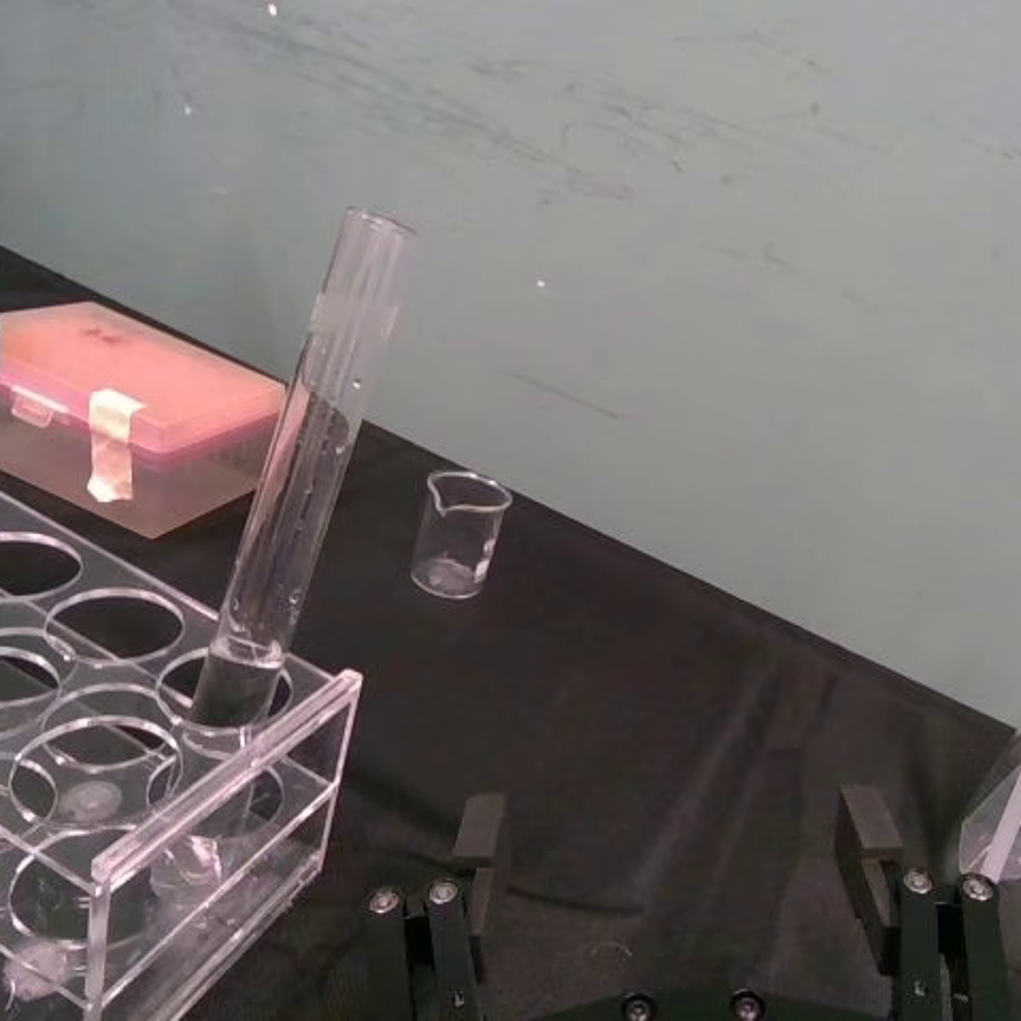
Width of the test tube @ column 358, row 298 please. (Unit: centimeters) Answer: 1.7 cm.
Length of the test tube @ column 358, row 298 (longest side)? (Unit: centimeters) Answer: 13.0 cm.
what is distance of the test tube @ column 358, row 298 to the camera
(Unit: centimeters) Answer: 18.7 cm.
